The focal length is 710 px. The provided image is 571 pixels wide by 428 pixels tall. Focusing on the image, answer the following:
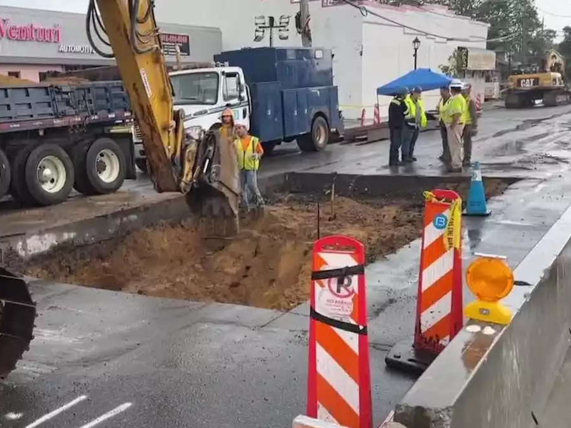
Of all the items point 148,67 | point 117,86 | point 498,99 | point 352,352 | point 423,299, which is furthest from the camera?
point 498,99

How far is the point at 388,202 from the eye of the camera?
14.8 metres

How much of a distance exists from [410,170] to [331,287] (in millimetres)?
13080

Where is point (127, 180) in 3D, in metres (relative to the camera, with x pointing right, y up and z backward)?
(-3.76, 0.80, -16.68)

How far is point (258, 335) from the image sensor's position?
6548 mm

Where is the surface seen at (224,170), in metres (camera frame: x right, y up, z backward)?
(-0.94, 0.68, -10.95)

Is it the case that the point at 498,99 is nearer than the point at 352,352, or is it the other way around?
the point at 352,352

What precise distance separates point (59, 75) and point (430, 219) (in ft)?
45.3

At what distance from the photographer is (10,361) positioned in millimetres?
5448

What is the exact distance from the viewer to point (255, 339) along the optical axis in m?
6.47

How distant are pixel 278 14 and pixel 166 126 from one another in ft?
100

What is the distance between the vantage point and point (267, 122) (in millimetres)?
20464

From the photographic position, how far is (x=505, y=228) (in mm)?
10568

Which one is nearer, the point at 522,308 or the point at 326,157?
the point at 522,308

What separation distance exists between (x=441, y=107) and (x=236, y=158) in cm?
768

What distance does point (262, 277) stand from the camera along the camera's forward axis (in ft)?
33.6

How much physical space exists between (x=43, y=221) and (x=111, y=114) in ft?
12.1

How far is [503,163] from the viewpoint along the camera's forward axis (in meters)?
17.5

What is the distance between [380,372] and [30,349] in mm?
3156

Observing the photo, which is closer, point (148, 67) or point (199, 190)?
point (148, 67)

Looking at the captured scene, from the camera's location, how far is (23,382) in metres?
5.59

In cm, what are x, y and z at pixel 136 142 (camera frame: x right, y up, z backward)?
(-370, 177, -1747)

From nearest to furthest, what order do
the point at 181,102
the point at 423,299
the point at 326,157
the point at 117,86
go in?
the point at 423,299, the point at 117,86, the point at 181,102, the point at 326,157
